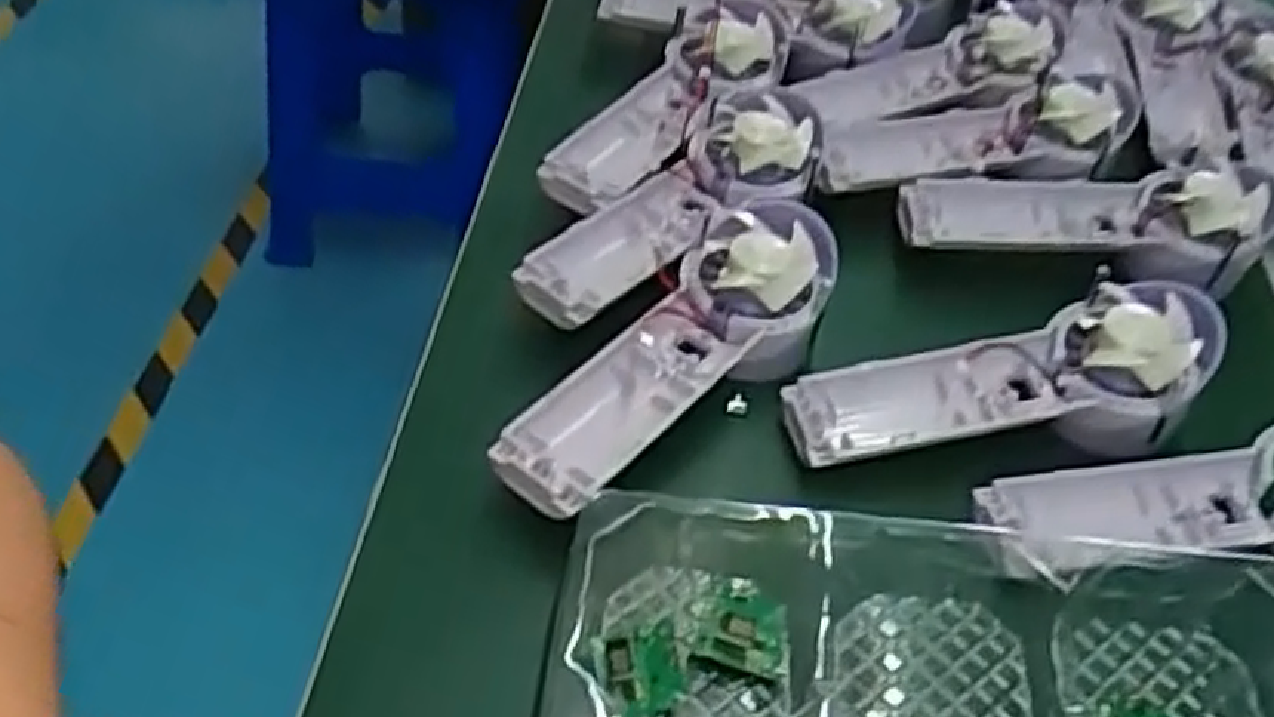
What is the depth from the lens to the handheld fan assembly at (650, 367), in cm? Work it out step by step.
Edges: (823, 219), (537, 510)
True size across the view ≈ 16.3 cm
Apparent size = √((823 - 537)² + (510 - 219)²) = 408 px
Focal length ≈ 1130 px
Depth = focal length · true size / apparent size = 1130 · 16.3 / 408 = 45.1 cm
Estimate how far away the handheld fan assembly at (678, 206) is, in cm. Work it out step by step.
Edges: (516, 292), (815, 113)
True size across the view ≈ 15.9 cm
Apparent size = √((815 - 516)² + (292 - 113)²) = 348 px
Depth = focal length · true size / apparent size = 1130 · 15.9 / 348 = 51.6 cm
